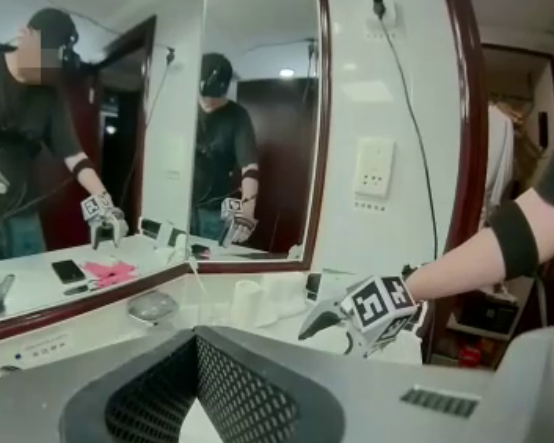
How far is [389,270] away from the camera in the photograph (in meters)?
0.67

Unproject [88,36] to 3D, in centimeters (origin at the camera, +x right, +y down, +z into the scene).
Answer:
(-118.4, -131.6, 99.5)

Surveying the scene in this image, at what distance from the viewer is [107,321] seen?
0.37 m

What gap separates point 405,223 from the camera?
0.64 metres

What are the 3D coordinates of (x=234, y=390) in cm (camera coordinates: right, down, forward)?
(-1.1, 6.2, 7.7)

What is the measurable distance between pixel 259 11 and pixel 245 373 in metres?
1.06

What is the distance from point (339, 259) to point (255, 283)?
0.27m

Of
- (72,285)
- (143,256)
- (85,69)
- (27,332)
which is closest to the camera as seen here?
(27,332)

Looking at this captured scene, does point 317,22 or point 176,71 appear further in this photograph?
point 176,71

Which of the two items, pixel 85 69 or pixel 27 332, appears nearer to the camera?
pixel 27 332

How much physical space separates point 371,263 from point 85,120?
5.953ft

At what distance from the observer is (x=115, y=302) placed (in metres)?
0.38

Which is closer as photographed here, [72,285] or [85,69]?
[72,285]

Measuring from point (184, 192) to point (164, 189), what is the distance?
0.13 meters

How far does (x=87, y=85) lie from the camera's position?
1.11 metres

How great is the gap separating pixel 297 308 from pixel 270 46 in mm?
888

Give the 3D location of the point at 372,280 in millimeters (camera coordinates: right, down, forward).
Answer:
(139, 83, 349)

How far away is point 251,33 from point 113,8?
96.3 cm

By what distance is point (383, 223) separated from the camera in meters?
0.67

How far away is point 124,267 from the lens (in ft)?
2.29

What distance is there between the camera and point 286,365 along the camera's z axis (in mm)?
78

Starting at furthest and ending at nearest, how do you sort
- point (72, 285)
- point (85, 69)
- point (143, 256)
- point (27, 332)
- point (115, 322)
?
1. point (85, 69)
2. point (143, 256)
3. point (72, 285)
4. point (115, 322)
5. point (27, 332)

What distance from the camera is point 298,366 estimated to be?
0.08 meters
